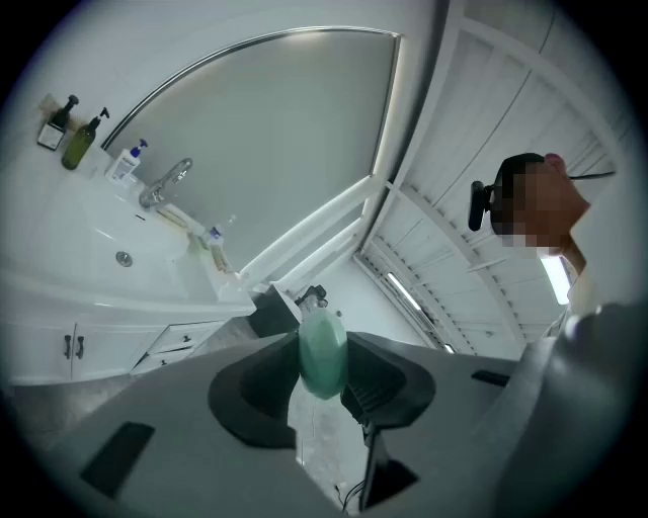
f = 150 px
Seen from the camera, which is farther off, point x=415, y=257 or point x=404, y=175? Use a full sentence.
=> Of point x=415, y=257 and point x=404, y=175, the more remote from the camera is point x=415, y=257.
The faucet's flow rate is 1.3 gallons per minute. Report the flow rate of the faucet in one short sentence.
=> The faucet's flow rate is 1.3 gallons per minute.
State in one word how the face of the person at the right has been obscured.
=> Pixelated
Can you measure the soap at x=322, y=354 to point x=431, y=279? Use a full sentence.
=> From the soap at x=322, y=354 to point x=431, y=279 it is 11.1 feet.
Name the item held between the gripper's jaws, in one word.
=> Soap
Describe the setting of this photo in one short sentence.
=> It is an indoor space with a white bathroom-style sink, cabinets and a large mirror.
